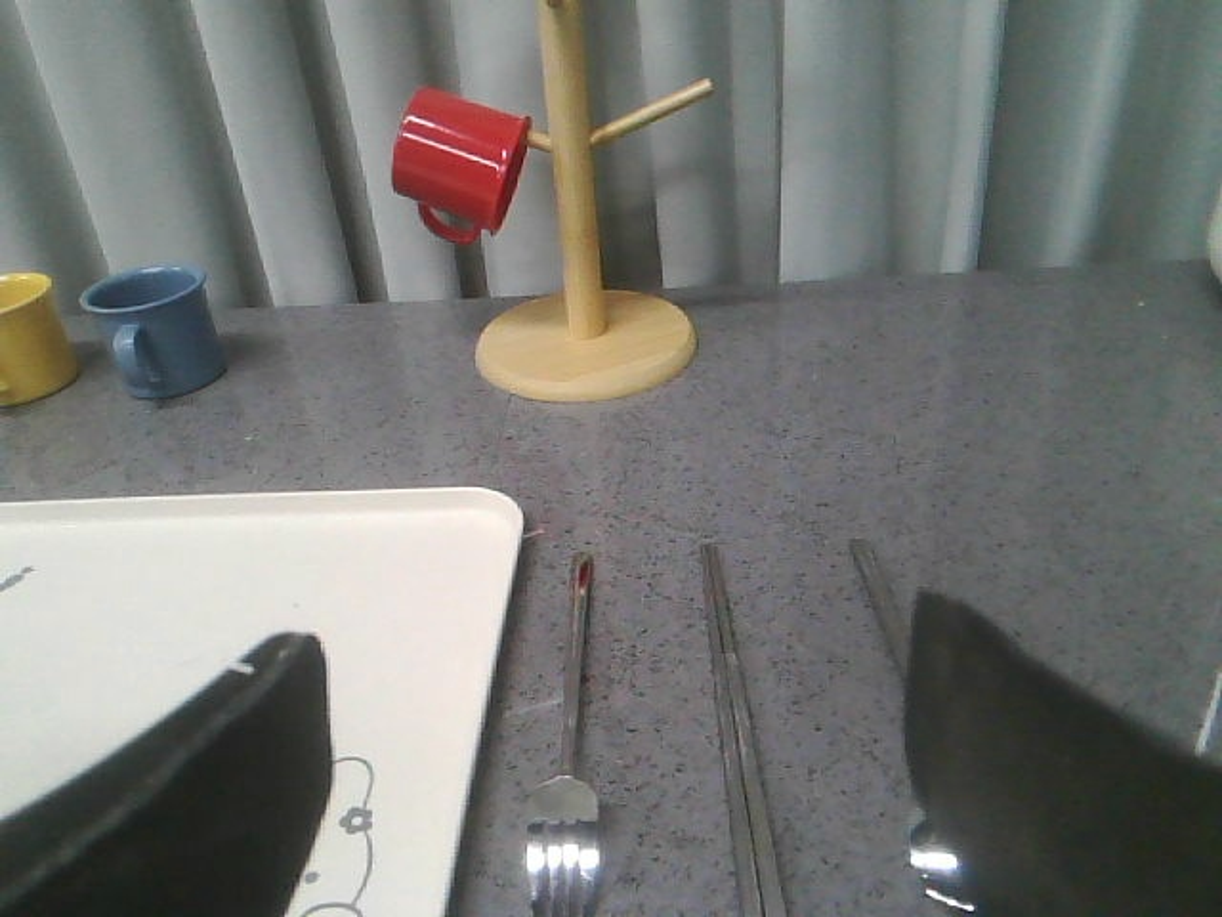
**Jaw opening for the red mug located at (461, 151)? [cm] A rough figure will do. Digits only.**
7

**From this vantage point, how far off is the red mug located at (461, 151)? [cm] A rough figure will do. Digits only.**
55

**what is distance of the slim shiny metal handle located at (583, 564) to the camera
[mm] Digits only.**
446

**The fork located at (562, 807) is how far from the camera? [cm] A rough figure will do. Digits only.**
33

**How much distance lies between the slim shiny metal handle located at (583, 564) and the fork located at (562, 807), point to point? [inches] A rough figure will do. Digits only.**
5

